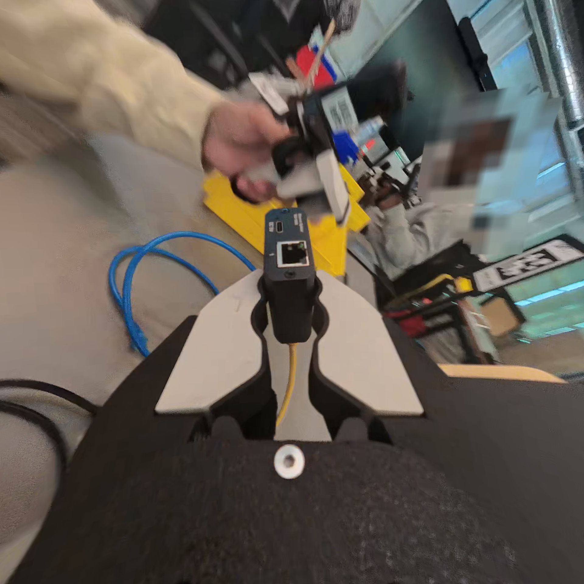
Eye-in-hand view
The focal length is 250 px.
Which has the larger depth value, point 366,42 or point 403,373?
point 366,42
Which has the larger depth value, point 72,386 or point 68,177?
point 68,177
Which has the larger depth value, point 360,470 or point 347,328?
point 347,328
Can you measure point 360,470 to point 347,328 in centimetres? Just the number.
4.6
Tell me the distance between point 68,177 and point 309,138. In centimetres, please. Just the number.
29.7
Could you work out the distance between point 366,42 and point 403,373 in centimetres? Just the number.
525.6
